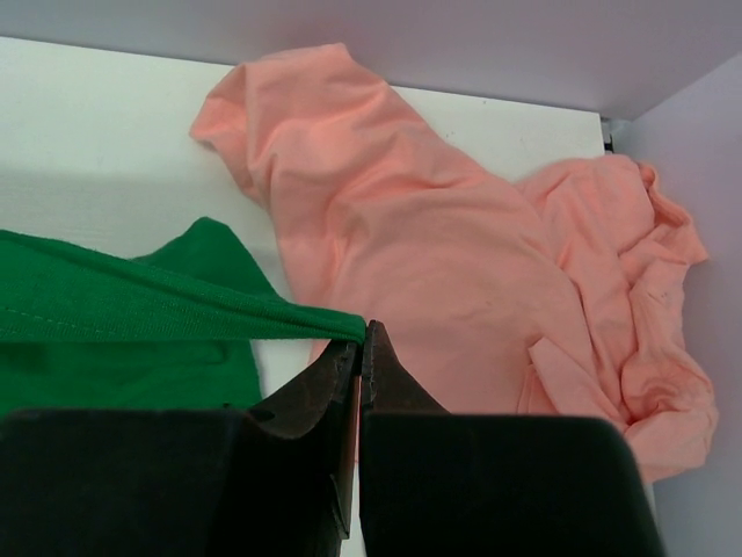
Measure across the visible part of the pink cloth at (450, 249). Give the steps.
True span ≈ 35.5 cm
Edge pixels: (225, 160), (681, 340)
Apparent span = √((681 − 225)² + (340 − 160)²) = 490 px
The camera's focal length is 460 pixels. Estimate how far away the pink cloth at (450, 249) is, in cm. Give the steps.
Distance = focal length × true span / apparent span = 460 × 35.5 / 490 = 33.3 cm
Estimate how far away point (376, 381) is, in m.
0.09
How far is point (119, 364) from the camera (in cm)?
28.3
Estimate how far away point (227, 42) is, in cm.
31.3
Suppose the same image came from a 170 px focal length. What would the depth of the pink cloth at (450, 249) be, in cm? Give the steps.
Distance = focal length × true span / apparent span = 170 × 35.5 / 490 = 12.3 cm
